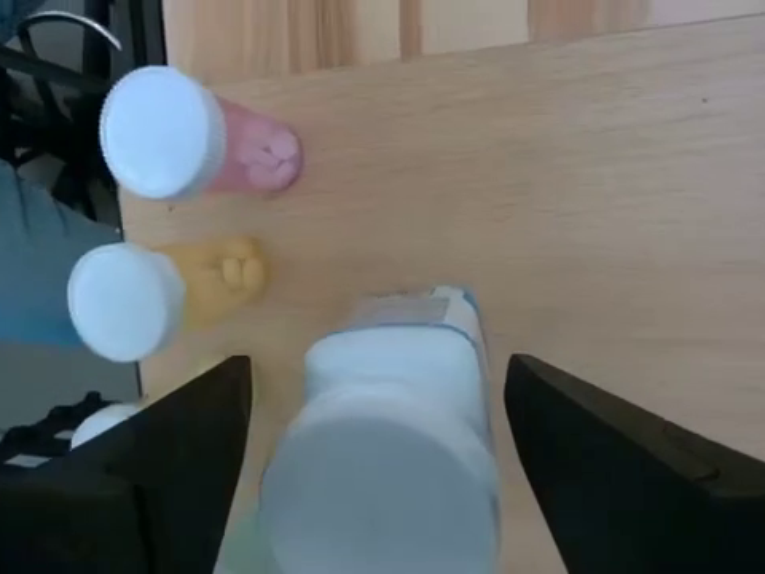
Where would you grab the yellow bottle at pixel x=147, y=294, its right or left side, to pull it in toward the middle of the image? Answer in JSON. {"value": "right"}
If the frame were rotated by one half-turn, where would the pink bottle at pixel x=190, y=144 sit relative to the white bottle at pixel x=378, y=496, right or left? Answer in JSON. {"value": "right"}
Someone behind the camera is looking at the white bottle at pixel x=378, y=496. Which way should they turn their head to see the pink bottle at pixel x=190, y=144, right or left? Answer in JSON. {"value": "left"}
Taking rightward in the camera view as positive, is the sideways position of the yellow bottle at pixel x=147, y=294 minus that of the gripper negative or positive? Answer in JSON. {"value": "negative"}
